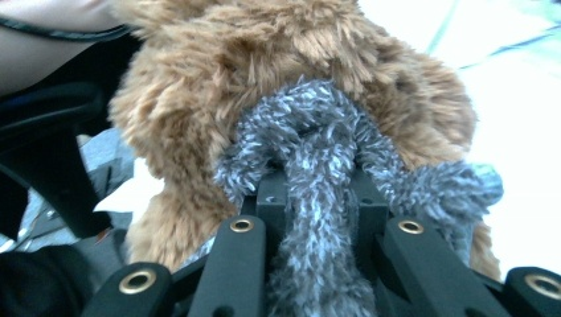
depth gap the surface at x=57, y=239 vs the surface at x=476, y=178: 104cm
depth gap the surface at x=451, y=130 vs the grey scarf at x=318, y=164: 4cm
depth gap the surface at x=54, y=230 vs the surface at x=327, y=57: 106cm
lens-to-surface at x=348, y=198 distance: 8cm
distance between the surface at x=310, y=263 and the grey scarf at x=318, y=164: 3cm
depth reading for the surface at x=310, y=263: 7cm
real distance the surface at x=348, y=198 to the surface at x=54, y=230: 145cm
